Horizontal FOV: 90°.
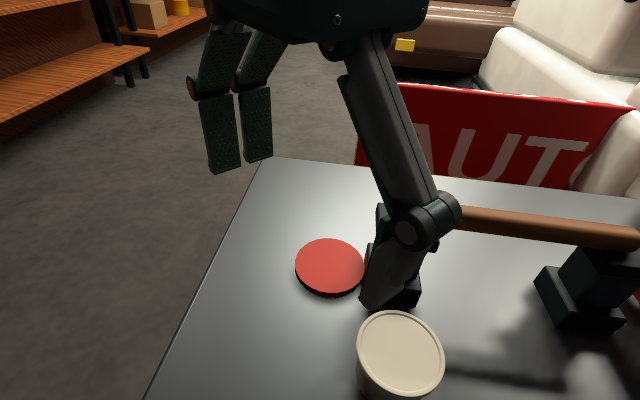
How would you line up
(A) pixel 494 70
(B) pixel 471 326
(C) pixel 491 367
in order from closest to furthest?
(C) pixel 491 367
(B) pixel 471 326
(A) pixel 494 70

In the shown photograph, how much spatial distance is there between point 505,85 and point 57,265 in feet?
11.982

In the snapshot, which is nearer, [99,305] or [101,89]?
[99,305]

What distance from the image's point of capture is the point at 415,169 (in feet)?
0.450

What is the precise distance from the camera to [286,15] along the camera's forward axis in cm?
12.1

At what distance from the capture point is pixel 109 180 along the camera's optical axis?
223.5 cm

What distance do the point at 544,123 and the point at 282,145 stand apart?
6.027 ft

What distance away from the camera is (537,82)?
2.509m

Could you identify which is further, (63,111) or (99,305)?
(63,111)

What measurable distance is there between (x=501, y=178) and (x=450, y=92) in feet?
2.247

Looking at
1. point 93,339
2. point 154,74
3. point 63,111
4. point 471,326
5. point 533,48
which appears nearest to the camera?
point 471,326

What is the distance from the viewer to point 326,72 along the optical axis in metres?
4.357

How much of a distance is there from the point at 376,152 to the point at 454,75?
515.8 centimetres

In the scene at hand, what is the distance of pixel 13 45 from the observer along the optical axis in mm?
2481

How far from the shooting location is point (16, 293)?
1522 mm

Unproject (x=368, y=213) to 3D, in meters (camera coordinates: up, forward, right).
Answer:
(-0.031, 0.743, 0.111)

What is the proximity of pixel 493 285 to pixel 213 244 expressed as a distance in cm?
154.6

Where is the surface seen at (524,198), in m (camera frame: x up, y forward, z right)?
(0.004, 0.827, 0.522)

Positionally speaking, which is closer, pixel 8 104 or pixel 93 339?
pixel 93 339

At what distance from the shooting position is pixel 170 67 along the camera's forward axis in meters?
4.126

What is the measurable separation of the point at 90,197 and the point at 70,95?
5.281 ft

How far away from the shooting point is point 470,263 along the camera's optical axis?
2.109 ft

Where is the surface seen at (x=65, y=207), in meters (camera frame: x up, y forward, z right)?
(-0.046, 1.998, -1.571)
